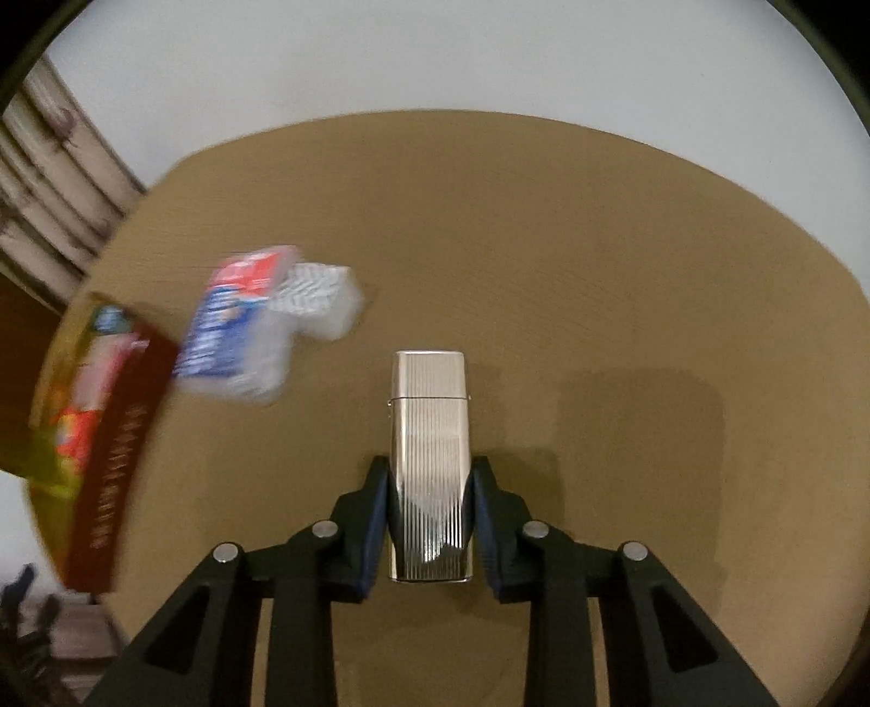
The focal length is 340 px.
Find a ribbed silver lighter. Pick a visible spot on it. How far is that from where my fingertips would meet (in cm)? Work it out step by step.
Where the fingertips would meet: at (435, 467), depth: about 12.9 cm
Ribbed silver lighter: at (430, 430), depth: about 11.6 cm
Forward = object depth - fingertip depth = 11.6 - 12.9 = -1.3 cm
Right of the fingertips: about -0.2 cm
Down from the fingertips: about -1.7 cm
Distance = sqrt(forward^2 + right^2 + down^2) = sqrt((-1.3)^2 + (-0.2)^2 + (-1.7)^2) = 2.1 cm
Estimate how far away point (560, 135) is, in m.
0.219
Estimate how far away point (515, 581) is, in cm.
6.6
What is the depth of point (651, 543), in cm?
11.5
